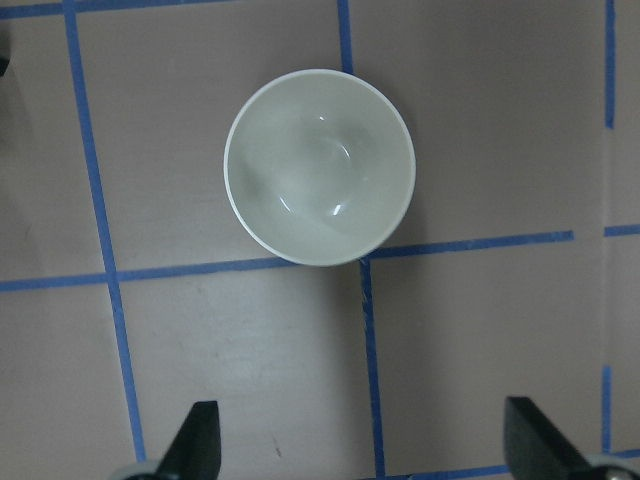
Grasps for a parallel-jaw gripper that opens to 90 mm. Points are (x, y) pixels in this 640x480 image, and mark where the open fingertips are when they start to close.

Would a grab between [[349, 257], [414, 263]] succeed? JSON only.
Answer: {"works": false, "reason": "finger_hits_object"}

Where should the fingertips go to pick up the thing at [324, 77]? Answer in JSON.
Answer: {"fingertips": [[298, 56], [312, 121]]}

